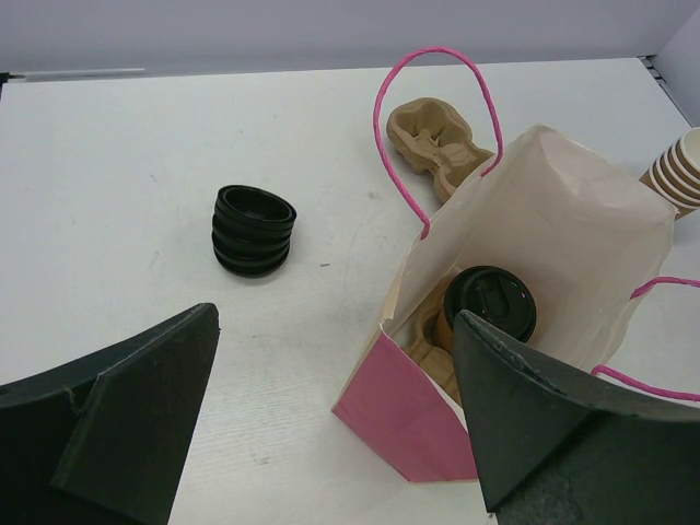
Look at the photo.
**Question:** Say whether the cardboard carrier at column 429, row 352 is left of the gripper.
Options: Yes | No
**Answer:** No

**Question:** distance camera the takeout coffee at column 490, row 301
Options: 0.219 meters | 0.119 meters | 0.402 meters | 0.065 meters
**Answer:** 0.402 meters

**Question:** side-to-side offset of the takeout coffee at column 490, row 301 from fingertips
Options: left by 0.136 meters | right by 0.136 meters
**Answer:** right by 0.136 meters

